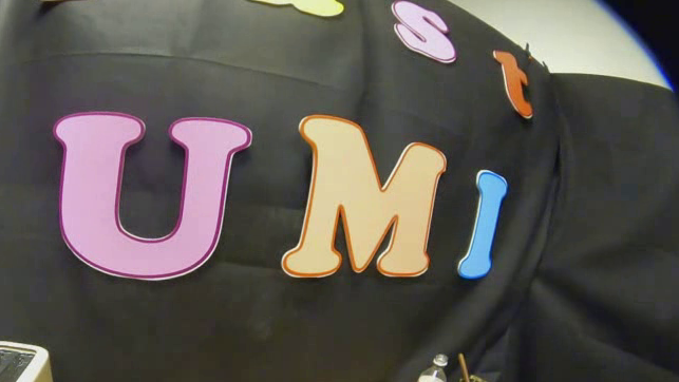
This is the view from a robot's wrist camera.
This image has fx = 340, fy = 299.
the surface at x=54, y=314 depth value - 35.9 centimeters.
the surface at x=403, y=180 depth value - 65.9 centimeters.
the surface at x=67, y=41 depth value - 40.0 centimeters.
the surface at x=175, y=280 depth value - 46.3 centimeters.
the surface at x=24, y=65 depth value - 36.1 centimeters.
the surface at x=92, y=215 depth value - 40.6 centimeters.
